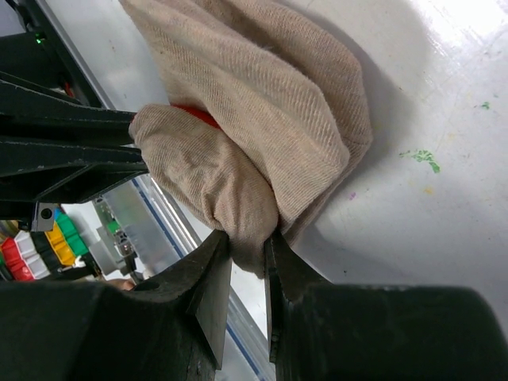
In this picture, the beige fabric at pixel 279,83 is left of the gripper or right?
Compared with the jaws, the beige fabric at pixel 279,83 is off to the right.

